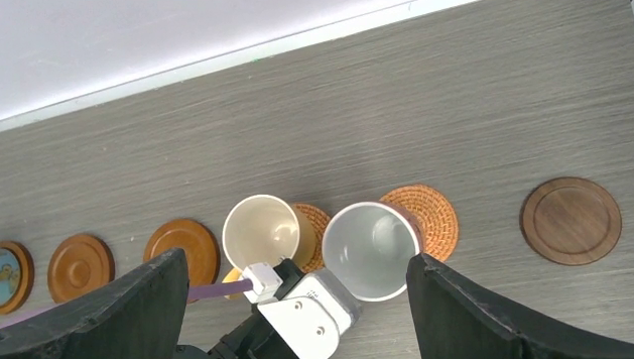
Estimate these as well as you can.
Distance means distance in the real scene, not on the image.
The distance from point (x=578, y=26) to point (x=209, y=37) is 439 mm.
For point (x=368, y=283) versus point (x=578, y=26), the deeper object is point (x=578, y=26).
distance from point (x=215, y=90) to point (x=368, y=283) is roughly 359 mm
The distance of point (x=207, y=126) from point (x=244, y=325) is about 340 mm.
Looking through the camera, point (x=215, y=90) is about 605 mm away.
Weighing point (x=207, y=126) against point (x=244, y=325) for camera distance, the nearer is point (x=244, y=325).
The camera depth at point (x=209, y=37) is 586 mm.
